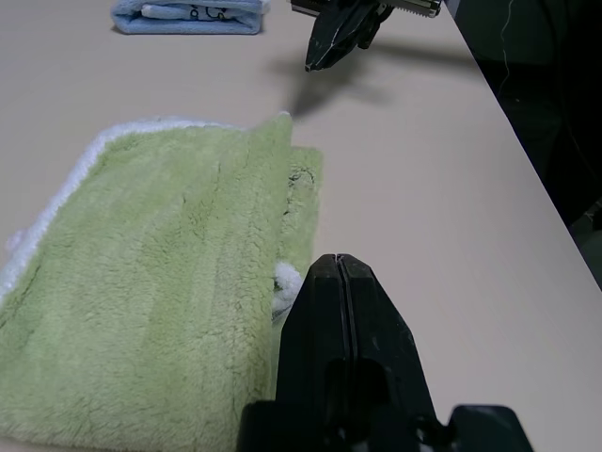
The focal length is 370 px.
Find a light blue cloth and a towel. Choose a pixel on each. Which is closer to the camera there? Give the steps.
Light blue cloth: pixel (134, 16), depth ~ 43.0 cm
Towel: pixel (143, 294), depth ~ 17.7 cm
Depths: 17.7 < 43.0
Closer to the camera: towel
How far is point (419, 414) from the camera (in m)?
0.07
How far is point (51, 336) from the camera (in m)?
0.16
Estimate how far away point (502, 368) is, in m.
0.18
